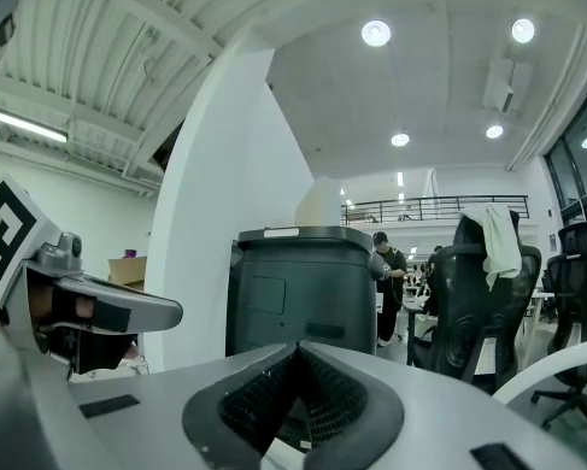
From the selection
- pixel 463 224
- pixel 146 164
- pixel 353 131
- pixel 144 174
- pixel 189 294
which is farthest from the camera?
pixel 353 131

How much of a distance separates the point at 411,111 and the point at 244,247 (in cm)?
525.2

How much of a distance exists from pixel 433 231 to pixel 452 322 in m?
5.50

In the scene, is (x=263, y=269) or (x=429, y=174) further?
(x=429, y=174)

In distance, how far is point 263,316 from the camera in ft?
2.02

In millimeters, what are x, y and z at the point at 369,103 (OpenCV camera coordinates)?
(1794, -3266, 3796)

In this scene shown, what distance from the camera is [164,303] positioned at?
13.1 centimetres

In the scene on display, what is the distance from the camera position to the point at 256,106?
838mm

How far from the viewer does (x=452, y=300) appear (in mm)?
565

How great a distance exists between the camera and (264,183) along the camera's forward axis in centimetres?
219.6

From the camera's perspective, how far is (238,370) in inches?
2.49

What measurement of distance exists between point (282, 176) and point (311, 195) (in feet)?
2.37

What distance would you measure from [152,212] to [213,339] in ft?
13.31

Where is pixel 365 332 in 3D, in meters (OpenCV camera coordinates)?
(0.232, 0.309, 0.508)

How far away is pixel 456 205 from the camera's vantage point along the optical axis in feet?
14.14

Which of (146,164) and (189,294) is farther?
(146,164)

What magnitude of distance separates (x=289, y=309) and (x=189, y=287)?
0.33 meters

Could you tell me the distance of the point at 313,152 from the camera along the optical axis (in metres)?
5.74

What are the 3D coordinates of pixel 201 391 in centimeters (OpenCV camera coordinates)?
(-3.3, 5.4, 4.7)

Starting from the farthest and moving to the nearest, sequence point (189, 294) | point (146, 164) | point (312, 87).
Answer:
point (312, 87) > point (146, 164) > point (189, 294)

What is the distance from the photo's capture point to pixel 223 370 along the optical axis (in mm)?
63

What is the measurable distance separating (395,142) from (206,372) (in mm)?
6069

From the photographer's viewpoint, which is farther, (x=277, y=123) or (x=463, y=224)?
(x=277, y=123)
